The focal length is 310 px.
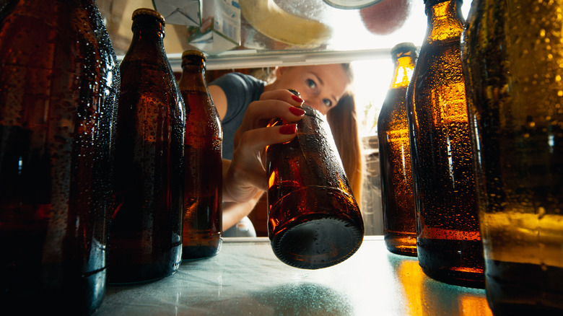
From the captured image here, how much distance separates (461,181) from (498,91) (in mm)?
135

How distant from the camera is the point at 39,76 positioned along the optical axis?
23 cm

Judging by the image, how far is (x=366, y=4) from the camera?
62 cm

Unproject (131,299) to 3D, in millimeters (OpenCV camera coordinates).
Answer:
(-140, 132, 283)

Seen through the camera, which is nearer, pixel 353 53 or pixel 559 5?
pixel 559 5

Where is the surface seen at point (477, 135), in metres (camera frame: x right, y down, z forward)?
(0.15, -0.02, 0.23)

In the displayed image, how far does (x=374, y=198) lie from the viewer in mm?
2148

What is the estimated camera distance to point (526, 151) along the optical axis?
0.66 ft

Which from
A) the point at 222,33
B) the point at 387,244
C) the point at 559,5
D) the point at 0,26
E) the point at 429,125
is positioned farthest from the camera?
the point at 222,33

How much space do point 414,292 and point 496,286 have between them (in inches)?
3.7

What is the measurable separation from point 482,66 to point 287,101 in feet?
1.15

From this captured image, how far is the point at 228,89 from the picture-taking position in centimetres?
133

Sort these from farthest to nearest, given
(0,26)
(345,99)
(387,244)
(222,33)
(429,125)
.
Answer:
(345,99), (222,33), (387,244), (429,125), (0,26)

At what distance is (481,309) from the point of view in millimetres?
246

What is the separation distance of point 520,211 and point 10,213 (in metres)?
0.36

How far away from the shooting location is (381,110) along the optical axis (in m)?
0.63

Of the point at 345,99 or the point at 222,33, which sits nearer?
the point at 222,33

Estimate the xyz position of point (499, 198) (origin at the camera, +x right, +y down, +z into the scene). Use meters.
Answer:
(0.16, 0.03, 0.22)

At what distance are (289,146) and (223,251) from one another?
270 millimetres

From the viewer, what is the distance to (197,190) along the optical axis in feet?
1.69

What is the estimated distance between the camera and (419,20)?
0.68 meters

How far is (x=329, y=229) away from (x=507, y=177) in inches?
7.0

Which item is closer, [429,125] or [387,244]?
[429,125]
